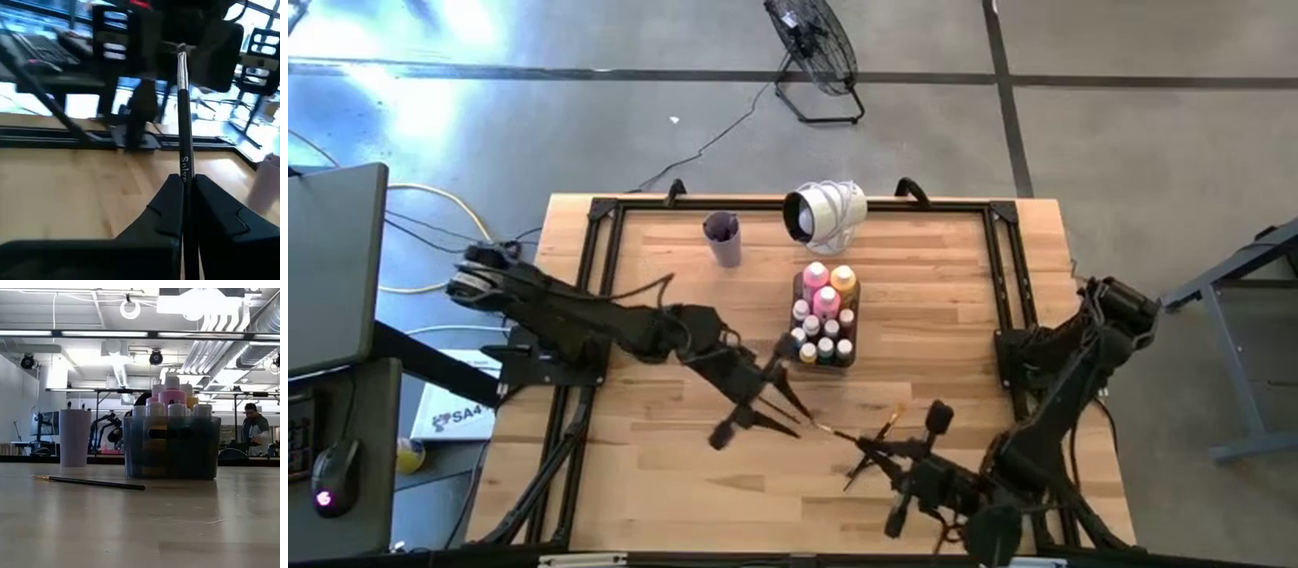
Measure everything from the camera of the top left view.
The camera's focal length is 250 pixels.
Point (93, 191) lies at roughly 53 cm from the camera.
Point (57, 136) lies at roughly 66 cm from the camera.
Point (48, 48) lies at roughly 111 cm from the camera.
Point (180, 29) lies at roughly 23 cm from the camera.
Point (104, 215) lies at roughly 48 cm from the camera.
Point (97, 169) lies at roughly 60 cm from the camera.
